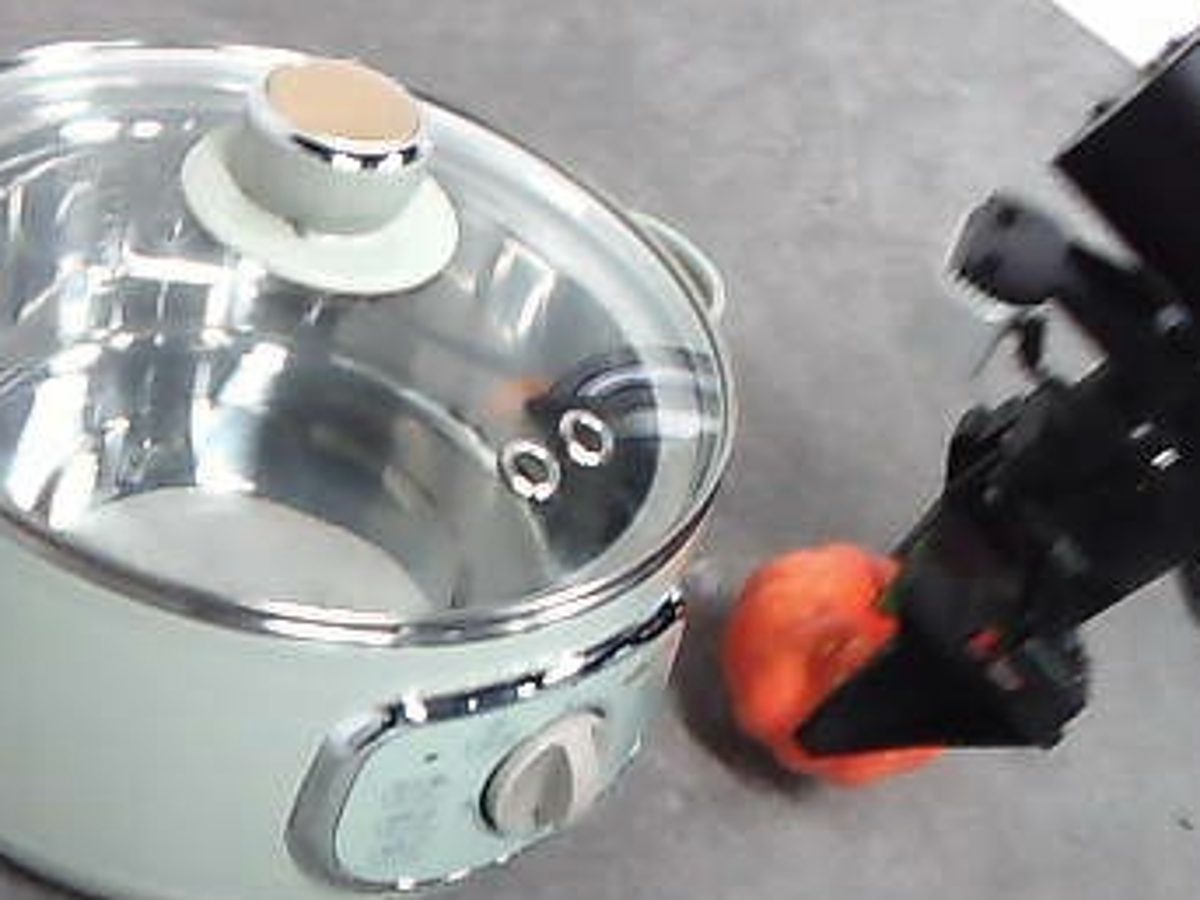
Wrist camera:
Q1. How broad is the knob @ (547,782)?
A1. approximately 38 mm

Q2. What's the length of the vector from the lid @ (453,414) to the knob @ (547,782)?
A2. approximately 157 mm

